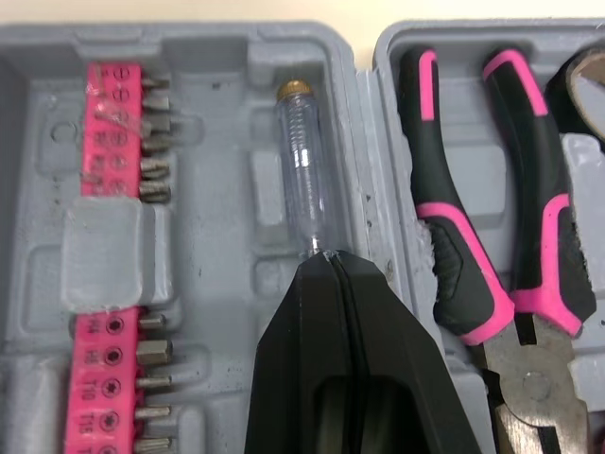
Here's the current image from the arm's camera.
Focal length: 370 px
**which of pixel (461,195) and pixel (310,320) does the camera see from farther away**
Pixel (461,195)

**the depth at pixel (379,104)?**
Roughly 12.0 centimeters

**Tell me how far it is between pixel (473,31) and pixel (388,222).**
Roughly 7.8 centimeters

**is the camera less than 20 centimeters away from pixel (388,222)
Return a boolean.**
True

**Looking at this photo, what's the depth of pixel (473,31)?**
Roughly 12.7 centimeters

